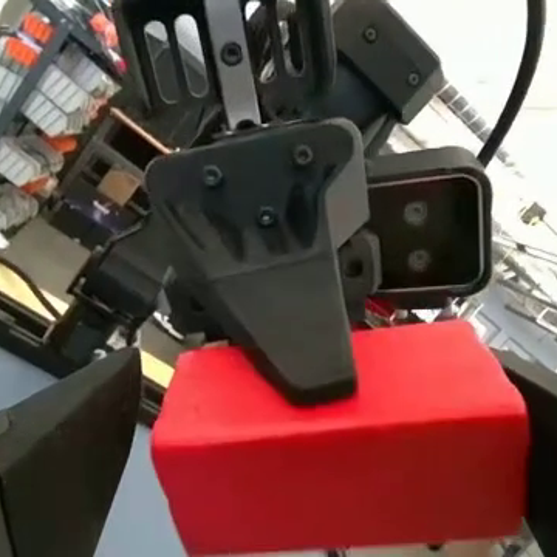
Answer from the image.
Input: What is the Euclidean distance from the gripper fingertips to the red block @ (x=389, y=466)?
Options: 47 mm | 66 mm | 92 mm | 33 mm
Output: 33 mm
